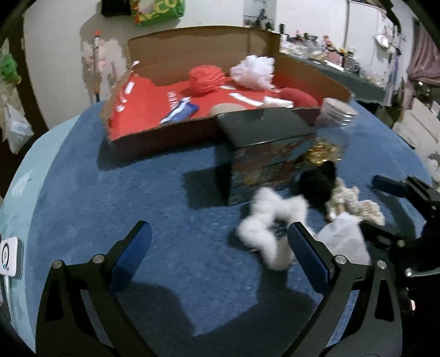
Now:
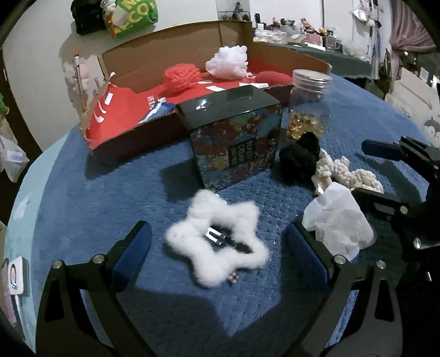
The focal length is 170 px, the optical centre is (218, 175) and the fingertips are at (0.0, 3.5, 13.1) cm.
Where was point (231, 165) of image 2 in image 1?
[258, 183]
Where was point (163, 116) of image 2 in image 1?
[192, 120]
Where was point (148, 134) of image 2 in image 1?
[171, 133]
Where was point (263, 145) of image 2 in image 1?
[289, 168]
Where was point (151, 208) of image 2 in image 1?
[171, 212]
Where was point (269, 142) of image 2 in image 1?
[296, 165]
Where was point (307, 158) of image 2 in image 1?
[325, 184]
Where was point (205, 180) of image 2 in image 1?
[231, 193]
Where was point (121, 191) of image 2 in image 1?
[138, 189]
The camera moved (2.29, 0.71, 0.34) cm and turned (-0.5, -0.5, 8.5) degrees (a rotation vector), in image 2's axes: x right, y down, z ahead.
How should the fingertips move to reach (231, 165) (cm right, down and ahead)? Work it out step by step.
In image 1: (258, 183)
Lens distortion: small
With the camera's turn undone = (258, 183) rotated by (0.5, 0.5, -8.5) degrees = (260, 175)
Shift in x = 260 - 231 = 29 px
Pixels from centre = 260 - 218 = 42 px
Depth = (focal length * move right - pixels from centre * move ahead) / shift = (170 * 2.29 - 42 * 0.34) / 29 = (389.3 - 14.28) / 29 = 375.02 / 29 = 12.9 cm
Right of the camera = (x - centre x) * depth / focal length = (231 - 218) * 12.9 / 170 = 1.0 cm
Down from the camera = (y - centre y) * depth / focal length = (165 - 175) * 12.9 / 170 = -0.8 cm
From the fingertips = (right, down, depth) - fingertips = (1.0, -0.8, 12.9) - (0.0, 3.5, 13.1) = (1.0, -4.3, -0.2) cm
If I closed now, would that point be between the fingertips? no
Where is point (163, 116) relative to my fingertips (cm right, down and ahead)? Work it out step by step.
In image 1: (192, 120)
Lens distortion: too large to triangulate
Depth by eye ≈ 15.1 cm
Right of the camera ≈ -5.3 cm
Down from the camera ≈ -5.7 cm
From the fingertips = (right, down, depth) - fingertips = (-5.3, -5.7, 15.1) - (0.0, 3.5, 13.1) = (-5.3, -9.2, 2.0) cm
If I closed now, would that point be between the fingertips? no
